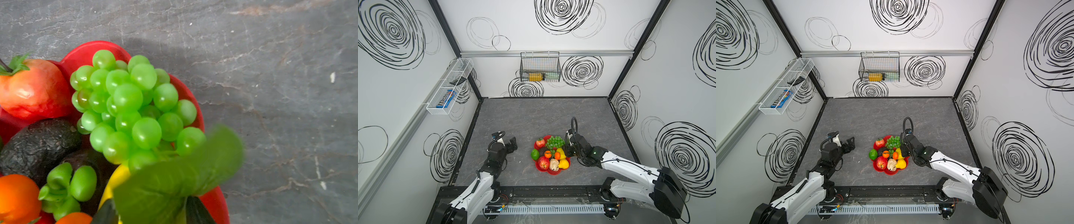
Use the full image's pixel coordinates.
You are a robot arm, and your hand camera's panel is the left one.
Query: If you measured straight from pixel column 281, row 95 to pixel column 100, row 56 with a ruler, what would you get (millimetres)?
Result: Measured in 3D, the distance from pixel column 281, row 95 to pixel column 100, row 56 is 169 millimetres.
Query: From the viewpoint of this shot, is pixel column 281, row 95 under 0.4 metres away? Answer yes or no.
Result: yes
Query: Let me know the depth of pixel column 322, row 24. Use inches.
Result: From where the picture was taken, pixel column 322, row 24 is about 7.7 inches away.
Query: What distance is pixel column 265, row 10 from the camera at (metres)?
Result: In camera coordinates, pixel column 265, row 10 has a depth of 0.205 metres.
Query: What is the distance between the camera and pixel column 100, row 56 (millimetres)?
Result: Pixel column 100, row 56 is at a depth of 130 millimetres.
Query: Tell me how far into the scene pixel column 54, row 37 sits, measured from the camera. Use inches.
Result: Relative to the camera, pixel column 54, row 37 sits at a depth of 9.2 inches.
